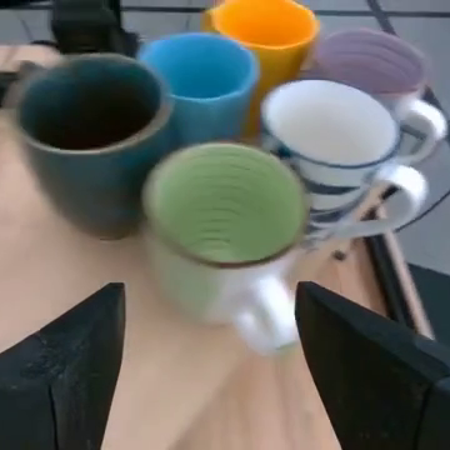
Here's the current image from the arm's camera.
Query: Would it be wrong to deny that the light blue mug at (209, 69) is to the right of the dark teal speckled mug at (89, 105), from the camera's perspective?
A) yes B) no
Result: A) yes
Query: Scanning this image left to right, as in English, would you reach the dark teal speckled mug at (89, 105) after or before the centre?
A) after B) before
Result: B) before
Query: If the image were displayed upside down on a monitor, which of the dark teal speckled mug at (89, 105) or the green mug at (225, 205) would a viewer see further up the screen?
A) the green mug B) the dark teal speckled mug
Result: A) the green mug
